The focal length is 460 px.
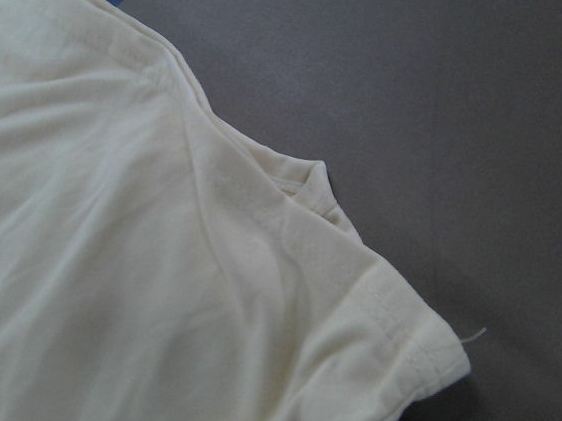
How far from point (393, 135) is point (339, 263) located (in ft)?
0.206

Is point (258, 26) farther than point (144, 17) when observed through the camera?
No

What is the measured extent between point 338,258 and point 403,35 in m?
0.110

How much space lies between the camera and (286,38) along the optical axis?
23.4 centimetres

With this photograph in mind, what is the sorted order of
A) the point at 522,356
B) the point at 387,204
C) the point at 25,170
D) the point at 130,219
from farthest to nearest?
the point at 25,170, the point at 130,219, the point at 387,204, the point at 522,356

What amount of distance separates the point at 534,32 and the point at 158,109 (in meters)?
0.176

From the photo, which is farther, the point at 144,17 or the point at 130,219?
the point at 144,17

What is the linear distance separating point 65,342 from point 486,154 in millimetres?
193

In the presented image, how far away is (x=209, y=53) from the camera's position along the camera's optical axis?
0.244 meters

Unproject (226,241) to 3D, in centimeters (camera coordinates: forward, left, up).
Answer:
(20.0, 2.3, -1.3)

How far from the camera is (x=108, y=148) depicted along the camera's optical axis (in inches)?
9.24

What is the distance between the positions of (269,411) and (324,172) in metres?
0.100

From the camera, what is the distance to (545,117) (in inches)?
7.43

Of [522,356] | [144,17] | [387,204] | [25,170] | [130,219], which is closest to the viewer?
[522,356]

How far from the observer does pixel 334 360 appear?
6.66 inches

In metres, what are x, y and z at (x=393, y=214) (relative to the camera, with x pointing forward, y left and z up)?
(0.192, -0.046, -0.002)

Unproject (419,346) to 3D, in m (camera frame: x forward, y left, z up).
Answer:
(0.160, -0.048, -0.047)

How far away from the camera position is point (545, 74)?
0.636 feet

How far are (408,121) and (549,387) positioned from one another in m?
0.115

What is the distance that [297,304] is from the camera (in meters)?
0.185

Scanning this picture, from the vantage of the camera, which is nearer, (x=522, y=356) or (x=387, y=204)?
(x=522, y=356)

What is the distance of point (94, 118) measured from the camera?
24.6 cm

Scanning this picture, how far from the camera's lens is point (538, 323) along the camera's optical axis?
16.7 centimetres
